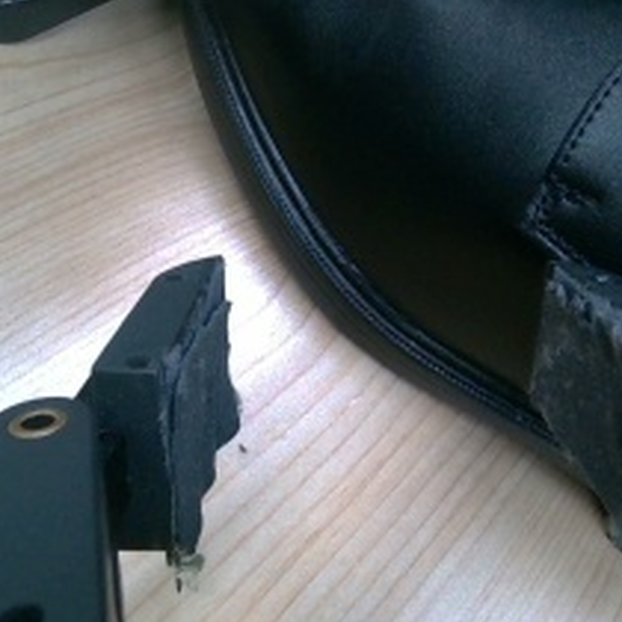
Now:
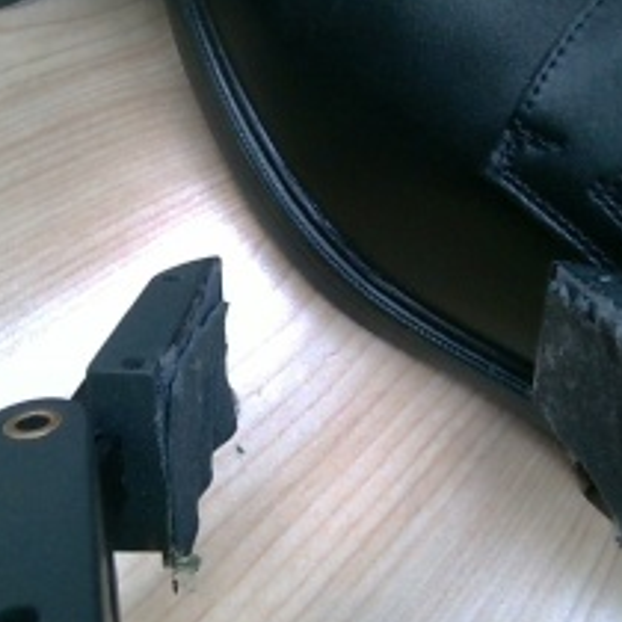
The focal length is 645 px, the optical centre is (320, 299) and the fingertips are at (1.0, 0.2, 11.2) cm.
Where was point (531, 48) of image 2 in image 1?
[567, 101]
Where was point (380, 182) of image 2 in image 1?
[409, 229]
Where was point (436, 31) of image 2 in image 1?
[469, 79]
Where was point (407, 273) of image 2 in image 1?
[435, 320]
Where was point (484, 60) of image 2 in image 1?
[518, 111]
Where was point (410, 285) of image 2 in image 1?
[437, 330]
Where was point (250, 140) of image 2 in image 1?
[274, 181]
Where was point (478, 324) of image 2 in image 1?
[505, 370]
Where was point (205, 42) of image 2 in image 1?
[229, 81]
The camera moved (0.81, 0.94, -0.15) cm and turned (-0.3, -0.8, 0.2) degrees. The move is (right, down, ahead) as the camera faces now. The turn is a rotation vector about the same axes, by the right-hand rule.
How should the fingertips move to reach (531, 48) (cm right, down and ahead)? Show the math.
Same point in image 1: (567, 101)
Lens distortion: small
Without the rotation = (567, 101) rotated by (0.3, 0.8, -0.2) degrees = (577, 95)
Parallax in y = 95 - 48 = 47 px
Pixels from centre = 95 - 299 = -204 px
Depth = (focal length · move down - pixels from centre · move ahead) / parallax = (645 · 0.94 - (-204) · (-0.15)) / 47 = (606.3 - 30.6) / 47 = 575.7 / 47 = 12.2 cm
Right of the camera = (x - centre x) · depth / focal length = (531 - 320) · 12.2 / 645 = 4.0 cm
Down from the camera = (y - centre y) · depth / focal length = (48 - 299) · 12.2 / 645 = -4.7 cm
From the fingertips = (right, down, depth) - fingertips = (4.0, -4.7, 12.2) - (1.0, 0.2, 11.2) = (3.0, -4.9, 1.0) cm
If I closed now, would that point be between the fingertips? no
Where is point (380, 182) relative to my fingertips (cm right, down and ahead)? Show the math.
Same point in image 1: (409, 229)
Lens distortion: small
Without the rotation = (409, 229) rotated by (0.3, 0.8, -0.2) degrees = (418, 225)
Parallax in y = 225 - 182 = 43 px
Pixels from centre = 225 - 299 = -74 px
Depth = (focal length · move down - pixels from centre · move ahead) / parallax = (645 · 0.94 - (-74) · (-0.15)) / 43 = (606.3 - 11.1) / 43 = 595.2 / 43 = 13.8 cm
Right of the camera = (x - centre x) · depth / focal length = (380 - 320) · 13.8 / 645 = 1.3 cm
Down from the camera = (y - centre y) · depth / focal length = (182 - 299) · 13.8 / 645 = -2.5 cm
From the fingertips = (right, down, depth) - fingertips = (1.3, -2.5, 13.8) - (1.0, 0.2, 11.2) = (0.3, -2.7, 2.6) cm
If I closed now, would that point be between the fingertips? no
